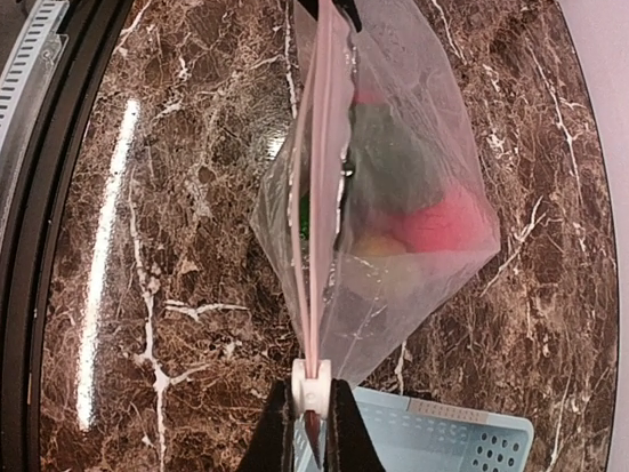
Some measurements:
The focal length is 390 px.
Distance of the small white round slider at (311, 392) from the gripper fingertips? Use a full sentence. The small white round slider at (311, 392) lies roughly 0.5 in from the fingertips.
